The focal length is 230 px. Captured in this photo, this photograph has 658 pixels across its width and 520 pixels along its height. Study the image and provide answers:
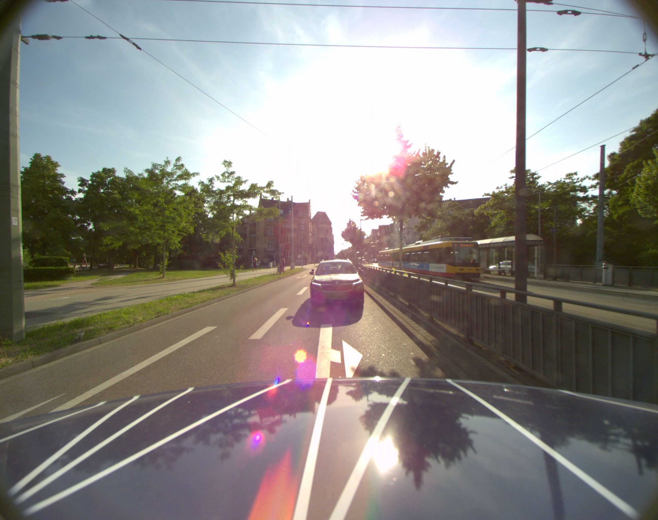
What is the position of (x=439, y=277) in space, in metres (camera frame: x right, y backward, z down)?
(9.01, -19.08, 1.27)

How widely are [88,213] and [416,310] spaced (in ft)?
115

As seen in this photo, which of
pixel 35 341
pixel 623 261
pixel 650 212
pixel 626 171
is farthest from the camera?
pixel 626 171

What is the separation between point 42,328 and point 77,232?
30980mm

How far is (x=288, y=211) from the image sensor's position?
200 ft

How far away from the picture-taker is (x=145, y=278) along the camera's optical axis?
18775 millimetres

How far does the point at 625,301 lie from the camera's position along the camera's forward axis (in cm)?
870

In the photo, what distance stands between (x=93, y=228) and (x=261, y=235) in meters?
33.8

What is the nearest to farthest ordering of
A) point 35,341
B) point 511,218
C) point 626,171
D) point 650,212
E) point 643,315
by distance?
point 35,341
point 643,315
point 650,212
point 626,171
point 511,218

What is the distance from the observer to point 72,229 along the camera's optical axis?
22523mm

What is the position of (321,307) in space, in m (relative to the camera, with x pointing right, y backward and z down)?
(-0.30, -8.06, 1.57)

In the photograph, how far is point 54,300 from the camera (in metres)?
9.18

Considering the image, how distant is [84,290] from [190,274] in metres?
10.5

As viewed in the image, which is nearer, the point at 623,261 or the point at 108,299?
the point at 108,299

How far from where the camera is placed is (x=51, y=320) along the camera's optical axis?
6421 millimetres

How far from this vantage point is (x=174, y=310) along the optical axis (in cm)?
763

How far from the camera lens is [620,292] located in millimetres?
9375

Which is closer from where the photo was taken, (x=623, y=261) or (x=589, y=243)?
(x=623, y=261)

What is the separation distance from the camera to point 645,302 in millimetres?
8206

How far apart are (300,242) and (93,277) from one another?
145ft

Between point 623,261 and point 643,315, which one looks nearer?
point 643,315

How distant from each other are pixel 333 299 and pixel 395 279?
221 centimetres

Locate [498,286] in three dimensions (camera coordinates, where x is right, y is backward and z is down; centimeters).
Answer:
(1045, -1431, 145)
